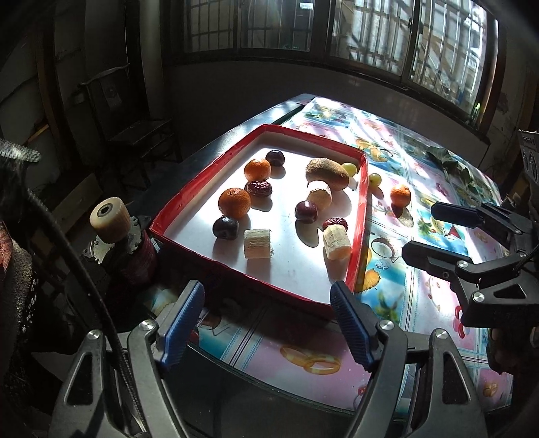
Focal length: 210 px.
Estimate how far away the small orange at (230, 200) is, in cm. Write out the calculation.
Real span ≈ 3.5 cm
Endpoints: (219, 196), (249, 208)
Span in the image = √((249 − 219)² + (208 − 196)²) = 32 px
Depth = focal length × real span / span in the image = 210 × 3.5 / 32 = 23.0 cm
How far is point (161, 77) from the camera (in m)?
1.26
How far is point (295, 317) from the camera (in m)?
0.17
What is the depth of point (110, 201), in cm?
13.1
